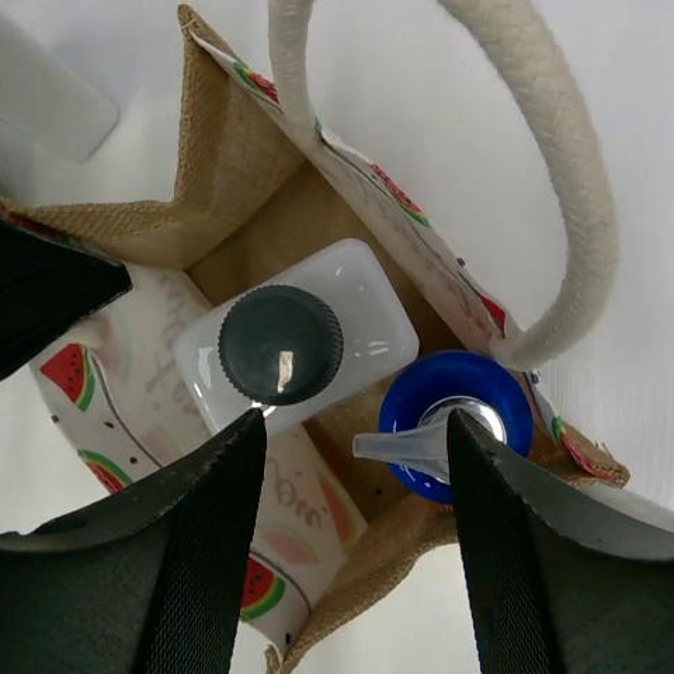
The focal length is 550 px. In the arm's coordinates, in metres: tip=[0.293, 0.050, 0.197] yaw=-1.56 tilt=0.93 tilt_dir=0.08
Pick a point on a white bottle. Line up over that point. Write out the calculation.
White bottle: at (322, 330)
Going straight down, the gripper lands at: (385, 393)
Error right in the image ≈ -0.011 m
Error up in the image ≈ 0.023 m
Image right, in the arm's axes = (cos(yaw), sin(yaw)) = (cos(-1.56), sin(-1.56)) = (0.011, -1.000)
Image up, in the arm's axes = (-sin(yaw), cos(yaw)) = (1.000, 0.011)
Move = error right × image right + error up × image up = -0.011 × (0.011, -1.000) + 0.023 × (1.000, 0.011) = (0.023, 0.011) m
New position = tip + move = (0.293, 0.050) + (0.023, 0.011) = (0.316, 0.061) m
Distance to move = √(0.023² + 0.011²) = 0.025 m
Already lined up (within 0.02 m)? 0.025 ≥ 0.02, so no
